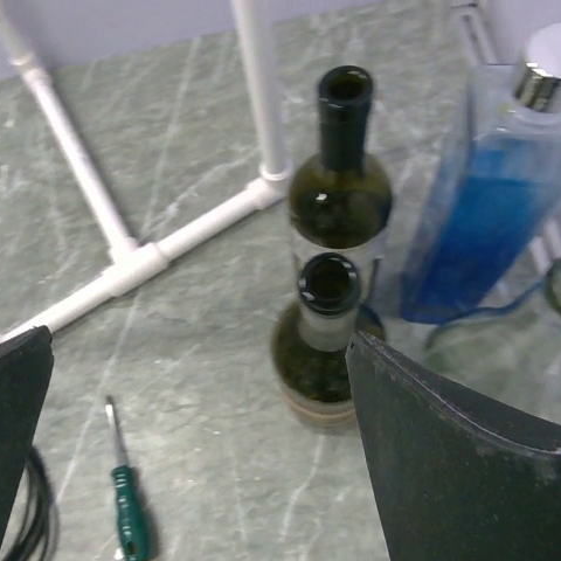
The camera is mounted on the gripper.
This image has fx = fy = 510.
the screwdriver near <132, 528> distance (gripper tips):
36.9 cm.
hand lateral shift for the wine bottle near <314, 327>:
Right: 5.2 cm.
